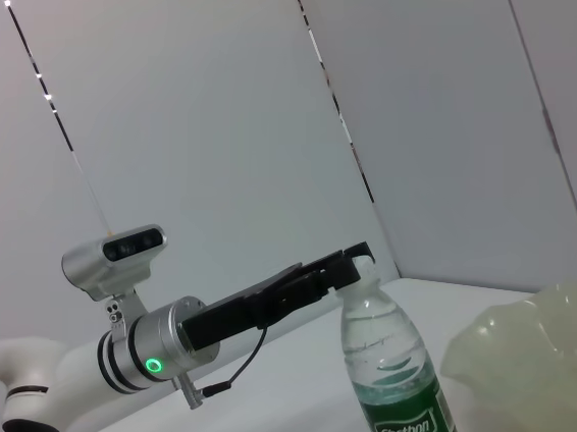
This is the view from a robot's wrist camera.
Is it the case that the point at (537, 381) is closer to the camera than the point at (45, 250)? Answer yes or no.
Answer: Yes.
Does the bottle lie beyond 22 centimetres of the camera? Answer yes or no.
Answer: Yes.
